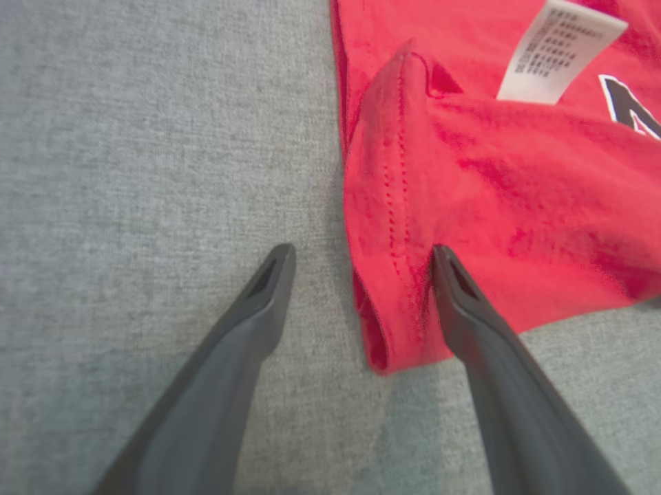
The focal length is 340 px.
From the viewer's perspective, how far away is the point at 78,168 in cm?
8.6

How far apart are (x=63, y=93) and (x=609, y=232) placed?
0.17 metres

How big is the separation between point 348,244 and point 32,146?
3.35 inches

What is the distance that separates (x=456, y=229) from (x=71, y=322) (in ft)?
0.34

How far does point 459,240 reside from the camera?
0.10m

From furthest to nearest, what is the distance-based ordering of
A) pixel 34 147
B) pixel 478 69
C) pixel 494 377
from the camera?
pixel 478 69, pixel 34 147, pixel 494 377

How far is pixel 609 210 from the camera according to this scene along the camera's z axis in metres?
0.10

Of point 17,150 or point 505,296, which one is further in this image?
point 505,296

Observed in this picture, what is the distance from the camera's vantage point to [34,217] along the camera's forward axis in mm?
81

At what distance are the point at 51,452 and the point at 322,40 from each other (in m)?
0.14

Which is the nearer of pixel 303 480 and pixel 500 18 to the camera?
pixel 303 480

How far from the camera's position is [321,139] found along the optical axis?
0.11 metres

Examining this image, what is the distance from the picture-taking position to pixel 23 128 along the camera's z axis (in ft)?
0.28

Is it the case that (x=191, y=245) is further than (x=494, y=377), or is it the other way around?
(x=191, y=245)

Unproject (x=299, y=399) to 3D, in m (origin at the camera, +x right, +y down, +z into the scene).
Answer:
(-0.008, 0.039, 0.088)

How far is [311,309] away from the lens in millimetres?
94

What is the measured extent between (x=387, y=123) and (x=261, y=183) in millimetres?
40

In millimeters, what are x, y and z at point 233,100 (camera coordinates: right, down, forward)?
(-29, -45, 103)

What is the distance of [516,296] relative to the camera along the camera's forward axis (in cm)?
10.5

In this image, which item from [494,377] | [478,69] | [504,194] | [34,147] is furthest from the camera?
[478,69]

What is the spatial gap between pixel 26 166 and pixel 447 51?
0.14 metres

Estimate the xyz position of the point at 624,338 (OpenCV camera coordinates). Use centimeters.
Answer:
(11.6, 3.6, 12.3)

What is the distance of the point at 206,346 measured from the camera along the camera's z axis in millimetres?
71
